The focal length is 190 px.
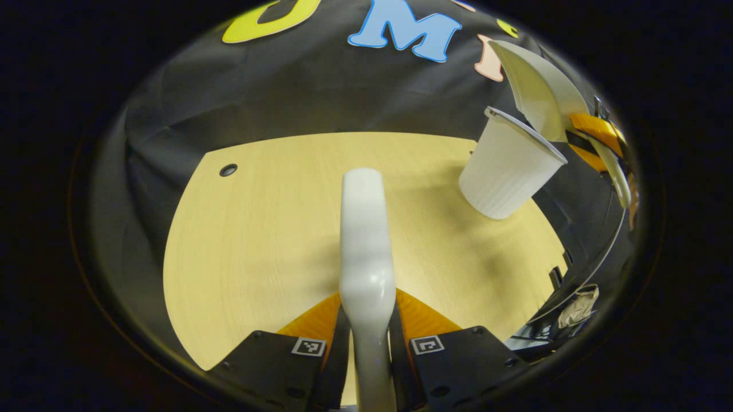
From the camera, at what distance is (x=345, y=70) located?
1.173 ft

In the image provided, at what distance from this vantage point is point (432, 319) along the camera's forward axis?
0.291 ft

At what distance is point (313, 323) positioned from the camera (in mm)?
87

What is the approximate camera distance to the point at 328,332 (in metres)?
0.078

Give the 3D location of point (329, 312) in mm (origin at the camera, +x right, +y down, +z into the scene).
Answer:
(-25, 80, 102)

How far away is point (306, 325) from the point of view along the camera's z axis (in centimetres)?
8.3

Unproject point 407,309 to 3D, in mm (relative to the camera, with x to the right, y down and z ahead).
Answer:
(28, 79, 104)

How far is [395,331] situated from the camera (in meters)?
0.081

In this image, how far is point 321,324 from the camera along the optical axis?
86mm

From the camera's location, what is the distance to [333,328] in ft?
0.272

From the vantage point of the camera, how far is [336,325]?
86 millimetres
